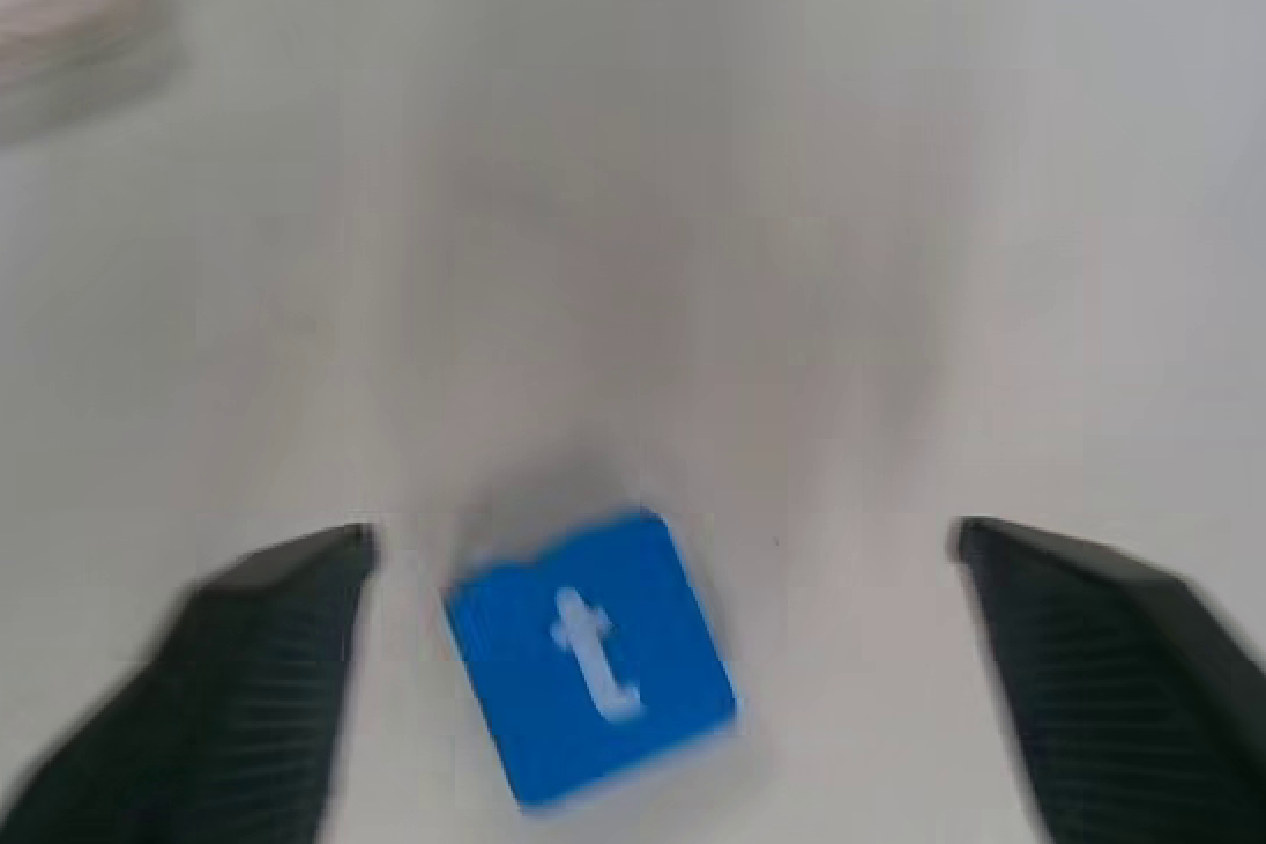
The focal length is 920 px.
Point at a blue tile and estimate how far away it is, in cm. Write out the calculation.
Pixel: (597, 671)
Opposite edges: (481, 701), (700, 612)
Span in the image = √((700 − 481)² + (701 − 612)²) = 236 px
Real span ≈ 3.0 cm
Distance from the camera = focal length × real span ÷ span in the image = 920 × 3.0 ÷ 236 = 11.7 cm
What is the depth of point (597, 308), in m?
0.144
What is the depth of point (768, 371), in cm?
14.4
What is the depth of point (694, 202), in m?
0.149
